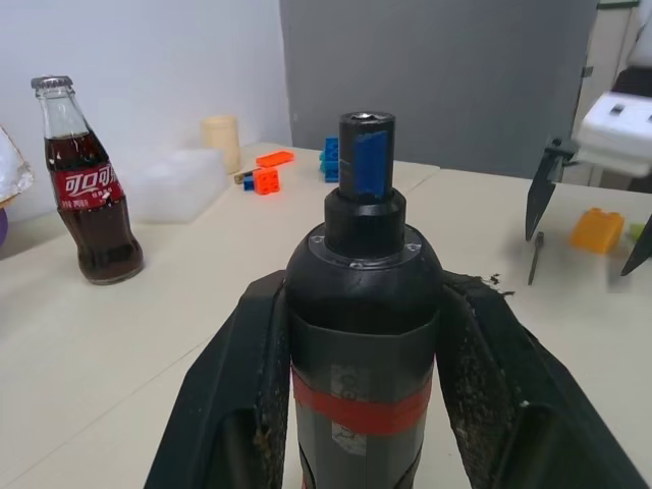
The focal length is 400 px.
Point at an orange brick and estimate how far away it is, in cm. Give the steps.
Location: (596, 234)
Opposite edges: (592, 250), (602, 212)
Size in the image = sqrt((602 - 592)**2 + (250 - 212)**2) = 39 px
True size ~ 3.8 cm
Depth = focal length * true size / size in the image = 400 * 3.8 / 39 = 39.0 cm
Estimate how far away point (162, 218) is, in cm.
50.1
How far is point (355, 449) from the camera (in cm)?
8.8
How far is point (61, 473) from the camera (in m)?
0.21
